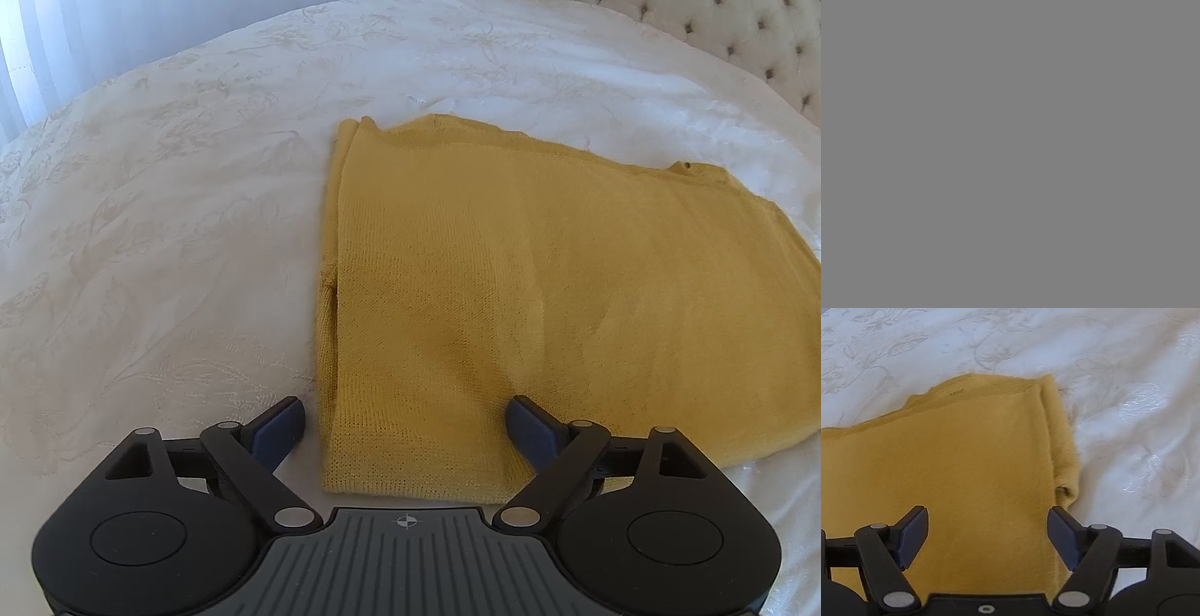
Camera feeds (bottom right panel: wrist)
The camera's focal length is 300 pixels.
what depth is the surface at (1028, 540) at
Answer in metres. Approx. 0.165m
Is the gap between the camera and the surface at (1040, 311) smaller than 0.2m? Nope
